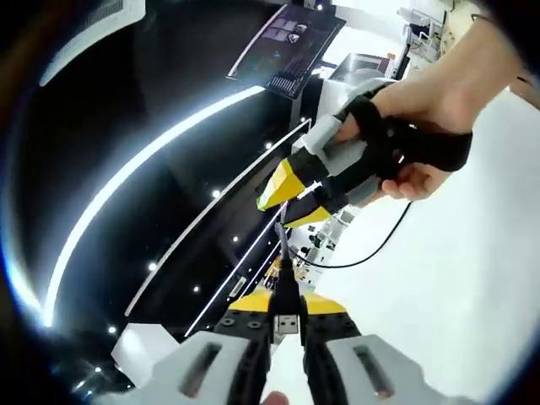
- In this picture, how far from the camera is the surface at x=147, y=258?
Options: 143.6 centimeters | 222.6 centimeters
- 222.6 centimeters
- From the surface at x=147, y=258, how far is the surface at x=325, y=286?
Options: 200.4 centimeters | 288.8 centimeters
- 288.8 centimeters
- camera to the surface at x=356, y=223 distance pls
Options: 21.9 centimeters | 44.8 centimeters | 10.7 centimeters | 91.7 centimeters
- 91.7 centimeters
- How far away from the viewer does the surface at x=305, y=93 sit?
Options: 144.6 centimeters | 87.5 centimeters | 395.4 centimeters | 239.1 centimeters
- 395.4 centimeters
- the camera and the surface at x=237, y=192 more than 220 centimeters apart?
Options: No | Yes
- Yes
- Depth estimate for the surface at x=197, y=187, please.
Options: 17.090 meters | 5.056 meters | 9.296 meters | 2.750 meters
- 2.750 meters
